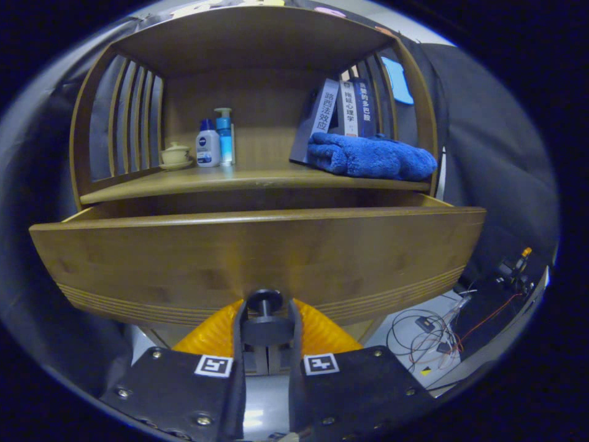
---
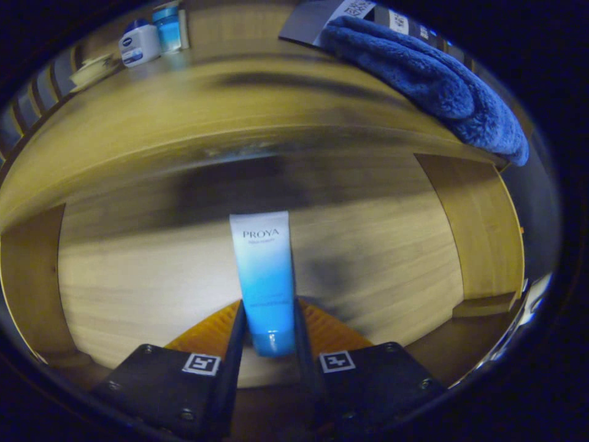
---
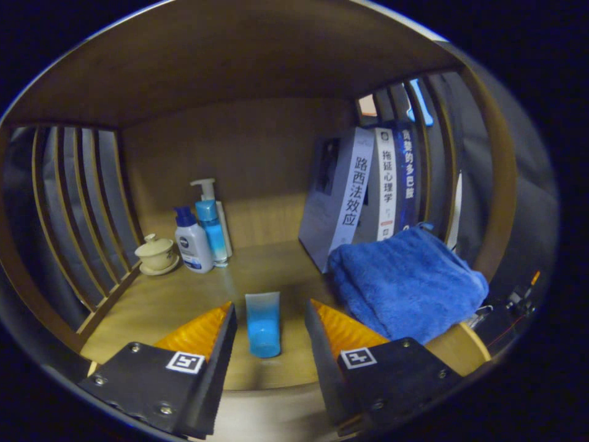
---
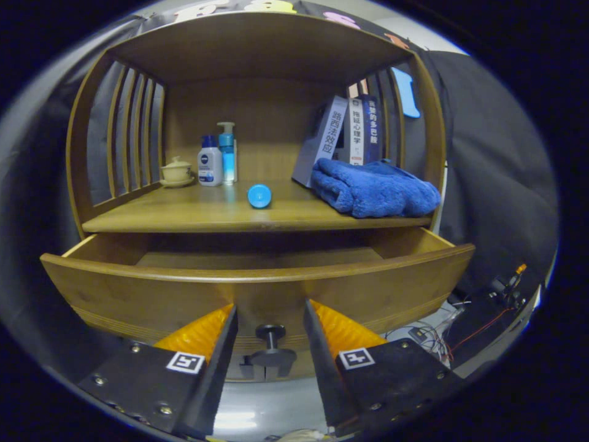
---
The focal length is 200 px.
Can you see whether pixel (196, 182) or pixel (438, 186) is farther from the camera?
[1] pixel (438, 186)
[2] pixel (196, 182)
[2] pixel (196, 182)
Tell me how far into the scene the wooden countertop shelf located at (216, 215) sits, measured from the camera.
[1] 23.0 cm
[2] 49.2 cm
[1] 23.0 cm
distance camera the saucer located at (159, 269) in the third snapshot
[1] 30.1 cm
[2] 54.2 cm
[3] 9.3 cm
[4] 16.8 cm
[1] 30.1 cm
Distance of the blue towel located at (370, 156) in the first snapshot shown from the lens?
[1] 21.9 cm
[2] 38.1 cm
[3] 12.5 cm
[1] 21.9 cm
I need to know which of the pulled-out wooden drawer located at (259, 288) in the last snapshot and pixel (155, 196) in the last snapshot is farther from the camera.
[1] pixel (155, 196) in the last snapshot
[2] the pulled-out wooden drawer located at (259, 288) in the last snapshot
[1] pixel (155, 196) in the last snapshot
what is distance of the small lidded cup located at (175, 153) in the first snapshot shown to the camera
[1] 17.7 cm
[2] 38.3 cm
[2] 38.3 cm
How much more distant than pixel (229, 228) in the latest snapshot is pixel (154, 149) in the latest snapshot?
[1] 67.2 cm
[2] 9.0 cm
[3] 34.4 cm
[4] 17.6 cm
[4] 17.6 cm
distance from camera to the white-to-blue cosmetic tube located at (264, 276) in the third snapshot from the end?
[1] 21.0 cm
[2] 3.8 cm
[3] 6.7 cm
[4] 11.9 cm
[4] 11.9 cm
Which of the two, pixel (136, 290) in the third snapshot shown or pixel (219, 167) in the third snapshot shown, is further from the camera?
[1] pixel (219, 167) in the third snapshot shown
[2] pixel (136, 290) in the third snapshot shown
[1] pixel (219, 167) in the third snapshot shown
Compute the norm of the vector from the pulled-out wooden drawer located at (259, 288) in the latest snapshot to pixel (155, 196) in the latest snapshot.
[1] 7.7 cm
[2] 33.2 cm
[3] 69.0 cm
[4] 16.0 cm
[2] 33.2 cm
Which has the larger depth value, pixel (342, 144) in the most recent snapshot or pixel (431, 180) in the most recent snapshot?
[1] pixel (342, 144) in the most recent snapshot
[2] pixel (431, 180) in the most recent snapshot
[1] pixel (342, 144) in the most recent snapshot
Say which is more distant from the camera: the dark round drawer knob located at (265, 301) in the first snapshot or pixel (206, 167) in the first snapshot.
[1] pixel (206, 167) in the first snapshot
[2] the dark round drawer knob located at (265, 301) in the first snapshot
[1] pixel (206, 167) in the first snapshot
